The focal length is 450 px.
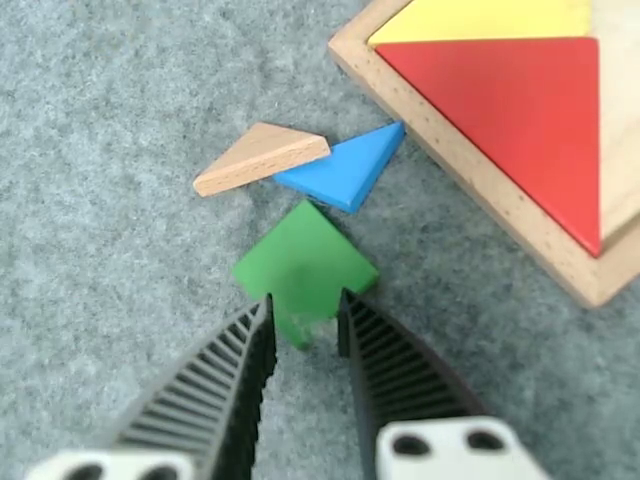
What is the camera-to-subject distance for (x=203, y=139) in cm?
15.8

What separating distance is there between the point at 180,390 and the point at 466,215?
3.59 inches

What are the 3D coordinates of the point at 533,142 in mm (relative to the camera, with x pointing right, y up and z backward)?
(63, 26, -129)

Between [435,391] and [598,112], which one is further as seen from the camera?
[598,112]

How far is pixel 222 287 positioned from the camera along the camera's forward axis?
14.9cm

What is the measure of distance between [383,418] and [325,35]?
0.123 meters

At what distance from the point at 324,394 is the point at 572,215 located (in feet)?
0.289

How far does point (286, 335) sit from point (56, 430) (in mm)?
87

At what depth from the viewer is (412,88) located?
0.455ft

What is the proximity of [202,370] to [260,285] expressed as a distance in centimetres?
4.5

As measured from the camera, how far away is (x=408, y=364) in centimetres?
9.5

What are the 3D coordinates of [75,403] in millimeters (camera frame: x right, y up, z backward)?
(-79, -57, -154)

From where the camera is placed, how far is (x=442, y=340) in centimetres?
13.3

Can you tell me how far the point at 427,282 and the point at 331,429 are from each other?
0.054 metres

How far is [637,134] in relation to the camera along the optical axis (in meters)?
0.126

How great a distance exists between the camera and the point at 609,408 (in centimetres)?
12.4

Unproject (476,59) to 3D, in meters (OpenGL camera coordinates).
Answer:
(0.049, 0.052, -0.135)

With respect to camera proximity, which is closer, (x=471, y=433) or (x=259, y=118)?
(x=471, y=433)

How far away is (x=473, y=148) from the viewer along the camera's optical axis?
13.1cm

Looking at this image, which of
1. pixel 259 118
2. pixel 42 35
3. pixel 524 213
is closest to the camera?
pixel 524 213

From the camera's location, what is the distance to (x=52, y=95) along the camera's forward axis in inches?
6.91

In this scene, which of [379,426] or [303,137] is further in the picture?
[303,137]

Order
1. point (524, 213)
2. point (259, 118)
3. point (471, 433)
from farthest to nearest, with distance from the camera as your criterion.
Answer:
point (259, 118) → point (524, 213) → point (471, 433)
